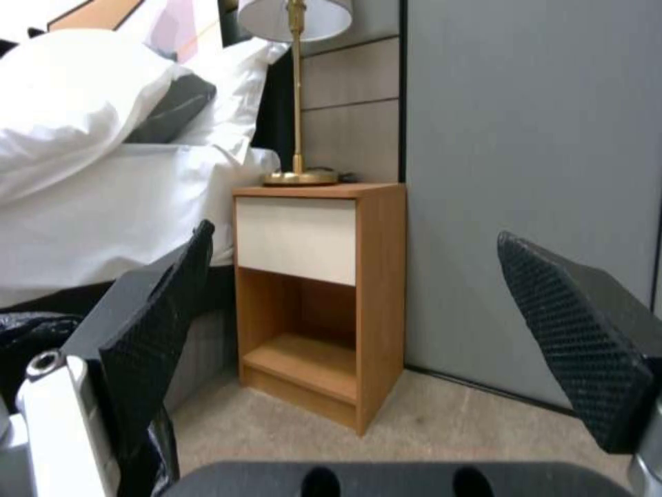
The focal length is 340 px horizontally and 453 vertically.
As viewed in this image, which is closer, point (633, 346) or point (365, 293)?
point (633, 346)

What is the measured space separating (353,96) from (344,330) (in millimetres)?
545

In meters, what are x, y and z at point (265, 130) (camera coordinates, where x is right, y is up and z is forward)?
(-0.226, 0.303, 1.135)

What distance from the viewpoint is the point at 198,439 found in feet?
2.560

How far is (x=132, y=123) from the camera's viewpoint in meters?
0.689

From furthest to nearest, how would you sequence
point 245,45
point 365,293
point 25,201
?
point 245,45
point 365,293
point 25,201

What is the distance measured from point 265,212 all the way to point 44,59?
19.94 inches

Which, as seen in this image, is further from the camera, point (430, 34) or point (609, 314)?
point (430, 34)

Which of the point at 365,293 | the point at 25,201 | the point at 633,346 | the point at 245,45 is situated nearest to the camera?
the point at 633,346

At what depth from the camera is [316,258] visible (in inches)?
30.17

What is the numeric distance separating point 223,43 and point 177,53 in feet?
0.781

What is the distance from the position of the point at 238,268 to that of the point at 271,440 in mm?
339

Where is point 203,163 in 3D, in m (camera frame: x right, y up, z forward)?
(-0.314, 0.159, 0.821)

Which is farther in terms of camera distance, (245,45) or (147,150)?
(245,45)

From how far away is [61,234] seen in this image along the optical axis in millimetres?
587

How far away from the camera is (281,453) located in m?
0.738

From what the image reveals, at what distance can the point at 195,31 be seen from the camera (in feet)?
3.882

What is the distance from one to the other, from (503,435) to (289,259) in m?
0.577

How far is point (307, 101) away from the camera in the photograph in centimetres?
107.2

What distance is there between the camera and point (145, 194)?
71.3 cm

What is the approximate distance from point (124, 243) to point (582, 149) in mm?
985

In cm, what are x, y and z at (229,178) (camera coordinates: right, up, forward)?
(-26.8, 14.1, 87.7)

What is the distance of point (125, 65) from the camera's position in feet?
2.312
